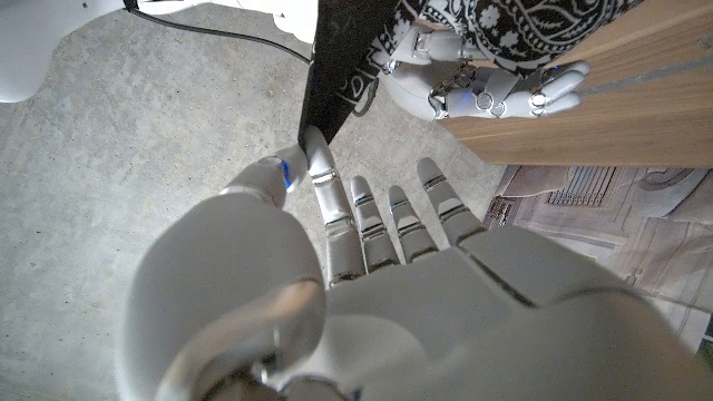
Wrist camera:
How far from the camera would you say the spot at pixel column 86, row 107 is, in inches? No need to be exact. 27
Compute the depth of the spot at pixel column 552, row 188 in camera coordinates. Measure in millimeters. 750
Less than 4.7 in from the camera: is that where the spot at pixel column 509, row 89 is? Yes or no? no
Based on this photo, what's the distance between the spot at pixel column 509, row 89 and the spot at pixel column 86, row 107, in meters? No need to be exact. 1.02
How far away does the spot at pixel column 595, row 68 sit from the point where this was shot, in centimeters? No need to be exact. 43
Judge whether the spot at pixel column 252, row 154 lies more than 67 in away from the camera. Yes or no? no
